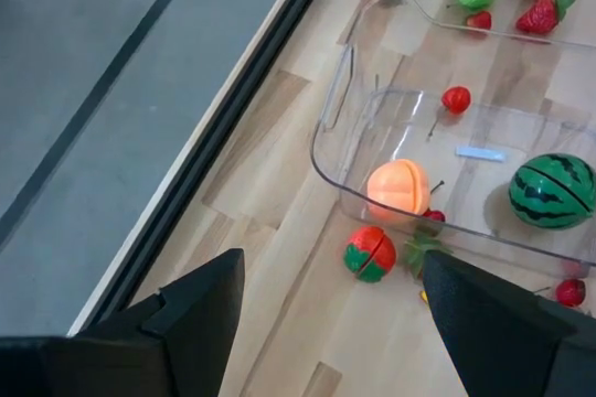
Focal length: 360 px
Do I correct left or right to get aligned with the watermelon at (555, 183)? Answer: Right, judging by the image.
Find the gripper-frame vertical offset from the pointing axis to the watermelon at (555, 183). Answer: The gripper's vertical error to the watermelon at (555, 183), expressed in its own frame, is 2.2 centimetres down.
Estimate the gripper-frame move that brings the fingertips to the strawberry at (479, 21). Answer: In gripper coordinates, the offset from the fingertips to the strawberry at (479, 21) is 17.3 centimetres to the right, 10.7 centimetres up and 31.3 centimetres forward.
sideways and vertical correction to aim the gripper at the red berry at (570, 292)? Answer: Correction is 20.2 centimetres to the right and 10.8 centimetres down.
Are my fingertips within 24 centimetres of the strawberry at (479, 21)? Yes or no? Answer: no
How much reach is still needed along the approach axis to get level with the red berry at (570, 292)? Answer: The red berry at (570, 292): 14.4 centimetres.
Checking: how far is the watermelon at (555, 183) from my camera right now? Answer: Looks like 26.7 centimetres.
